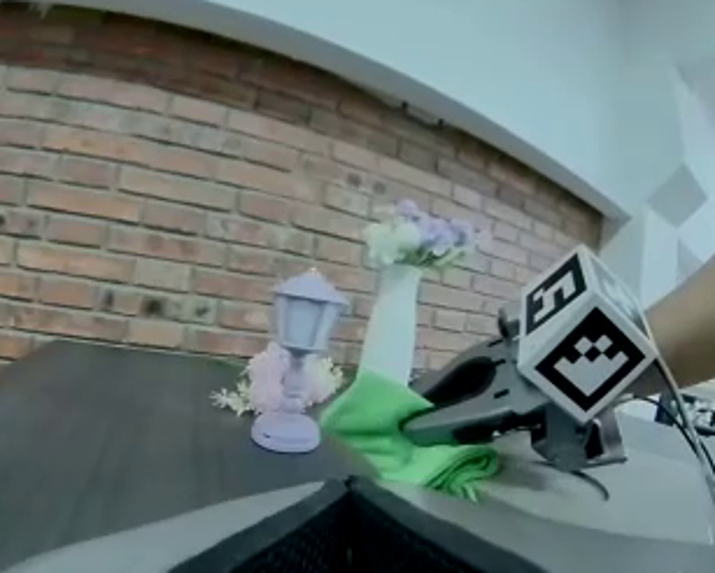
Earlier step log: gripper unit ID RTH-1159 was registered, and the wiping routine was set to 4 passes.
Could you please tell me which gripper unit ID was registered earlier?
RTH-1159

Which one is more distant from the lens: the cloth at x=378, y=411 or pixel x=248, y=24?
It's pixel x=248, y=24.

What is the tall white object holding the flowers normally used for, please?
It is a vase, normally used for holding and displaying flowers.

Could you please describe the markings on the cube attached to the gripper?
The cube has black-and-white square patterns that look like fiducial markers.

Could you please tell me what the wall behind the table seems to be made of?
Reddish-brown bricks

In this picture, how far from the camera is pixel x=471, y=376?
Roughly 0.297 metres from the viewpoint.

